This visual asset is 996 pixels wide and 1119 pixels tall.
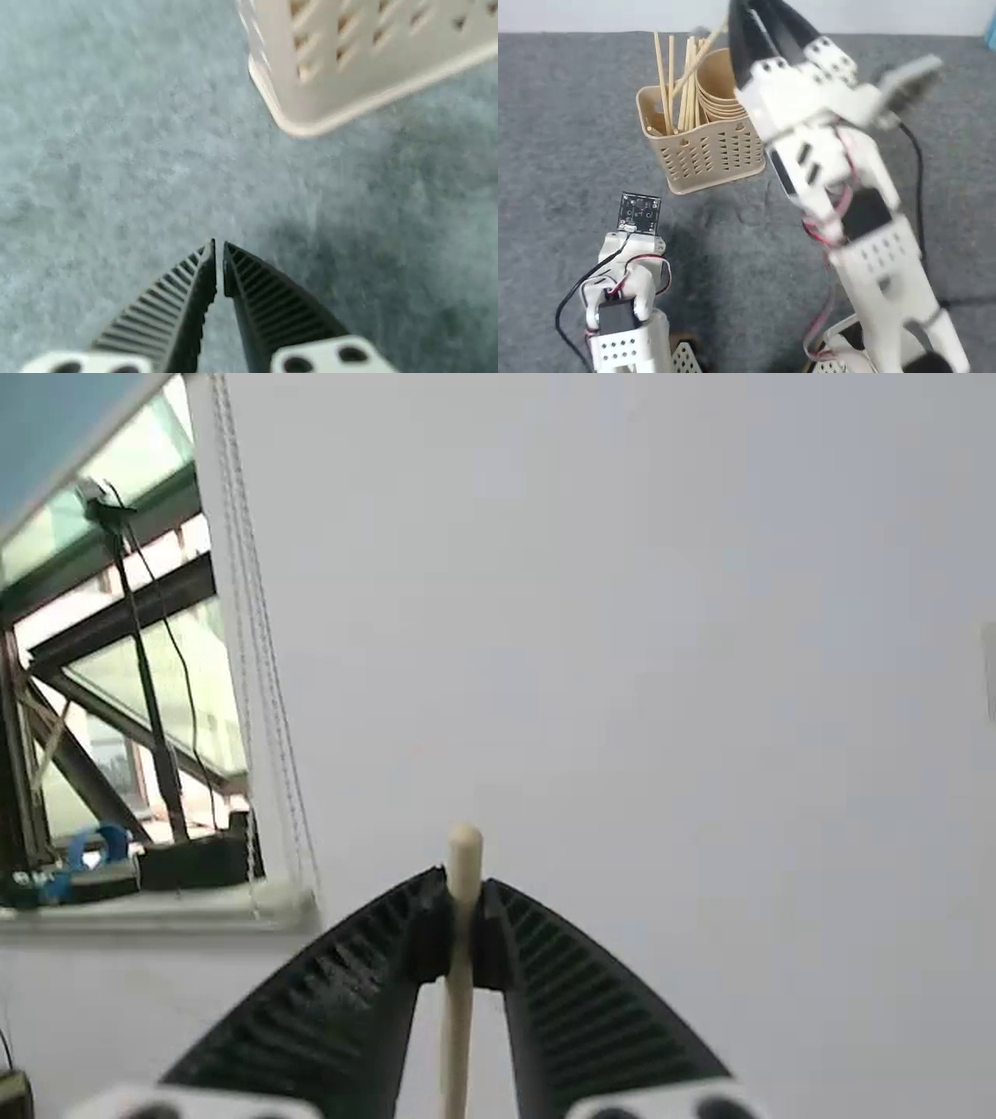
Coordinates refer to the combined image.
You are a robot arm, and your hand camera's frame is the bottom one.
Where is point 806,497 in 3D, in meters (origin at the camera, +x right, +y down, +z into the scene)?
(0.172, -0.131, 0.385)

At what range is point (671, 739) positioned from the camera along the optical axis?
438 mm

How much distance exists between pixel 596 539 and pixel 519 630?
0.262 feet

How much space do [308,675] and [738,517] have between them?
36.0 cm

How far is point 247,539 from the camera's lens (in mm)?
612

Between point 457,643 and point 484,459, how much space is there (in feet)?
0.42

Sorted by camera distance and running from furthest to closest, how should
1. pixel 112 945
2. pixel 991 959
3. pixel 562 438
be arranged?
1. pixel 112 945
2. pixel 562 438
3. pixel 991 959

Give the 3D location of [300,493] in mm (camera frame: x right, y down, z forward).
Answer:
(-156, -201, 580)

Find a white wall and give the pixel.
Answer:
[700,608]

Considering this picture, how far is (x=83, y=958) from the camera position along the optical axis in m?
0.85

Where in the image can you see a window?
(109, 667)

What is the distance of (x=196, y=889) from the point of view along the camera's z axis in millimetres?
747

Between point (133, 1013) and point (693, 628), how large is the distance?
29.78 inches

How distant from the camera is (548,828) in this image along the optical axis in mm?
494

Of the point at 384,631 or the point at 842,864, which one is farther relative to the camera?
the point at 384,631

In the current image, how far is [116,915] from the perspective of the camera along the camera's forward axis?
79.5cm

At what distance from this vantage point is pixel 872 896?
15.26 inches

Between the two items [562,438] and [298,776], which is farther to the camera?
[298,776]

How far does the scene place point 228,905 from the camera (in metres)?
0.68
